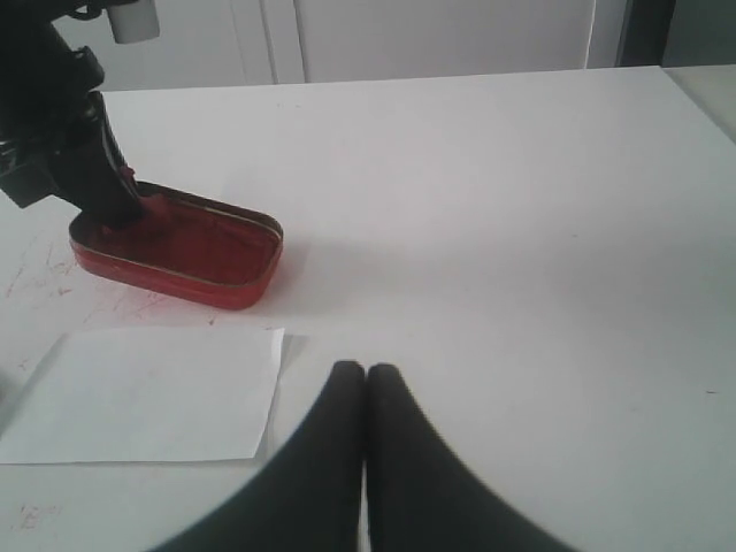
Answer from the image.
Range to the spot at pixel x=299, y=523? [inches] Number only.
2.5
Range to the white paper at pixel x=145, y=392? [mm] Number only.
337
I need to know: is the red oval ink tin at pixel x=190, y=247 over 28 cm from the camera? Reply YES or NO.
YES
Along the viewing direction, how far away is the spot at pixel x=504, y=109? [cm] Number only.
60.5
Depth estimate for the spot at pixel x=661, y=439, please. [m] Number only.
0.282
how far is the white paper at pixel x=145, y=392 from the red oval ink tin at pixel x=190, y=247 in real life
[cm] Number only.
10.7
